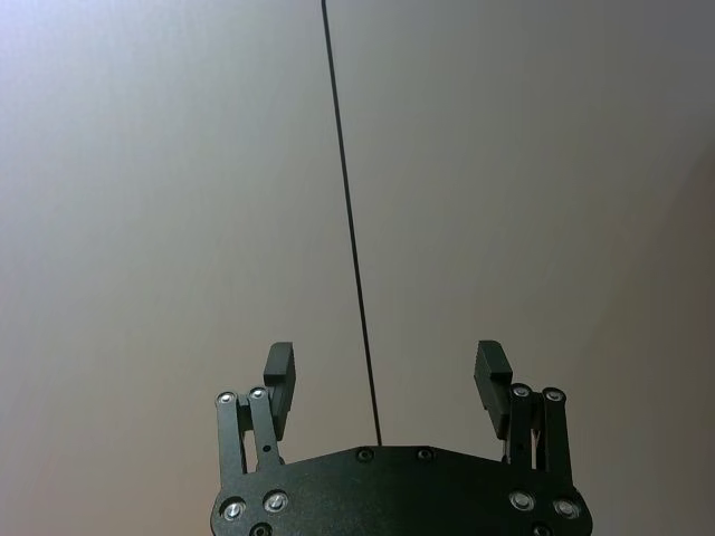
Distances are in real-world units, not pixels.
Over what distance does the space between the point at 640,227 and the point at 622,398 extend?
7.18 inches

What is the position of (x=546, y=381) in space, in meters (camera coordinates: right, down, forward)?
(0.192, 0.116, 0.448)

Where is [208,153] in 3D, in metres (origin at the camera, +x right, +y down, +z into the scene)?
(-0.137, -0.104, 0.399)

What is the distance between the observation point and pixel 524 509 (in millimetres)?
103

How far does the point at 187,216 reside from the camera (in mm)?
396

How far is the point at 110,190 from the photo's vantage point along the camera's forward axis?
15.17 inches

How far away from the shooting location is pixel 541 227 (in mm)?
446

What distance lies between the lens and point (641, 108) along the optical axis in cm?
46.0

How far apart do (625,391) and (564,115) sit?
0.296m

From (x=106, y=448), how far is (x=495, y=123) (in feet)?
1.557

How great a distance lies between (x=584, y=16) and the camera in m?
0.449

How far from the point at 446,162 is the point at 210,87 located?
232 mm

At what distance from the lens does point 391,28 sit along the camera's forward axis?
1.385 ft

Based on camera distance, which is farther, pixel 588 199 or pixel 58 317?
pixel 588 199

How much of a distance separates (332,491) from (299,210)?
32.6 cm

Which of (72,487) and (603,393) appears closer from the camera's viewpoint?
(72,487)

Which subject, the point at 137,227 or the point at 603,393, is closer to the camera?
the point at 137,227

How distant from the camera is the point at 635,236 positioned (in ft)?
1.512

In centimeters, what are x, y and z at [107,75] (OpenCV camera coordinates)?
(-22.3, -17.1, 38.5)

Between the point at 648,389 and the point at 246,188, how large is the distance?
1.523 feet

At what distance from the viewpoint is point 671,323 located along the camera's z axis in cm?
46.8
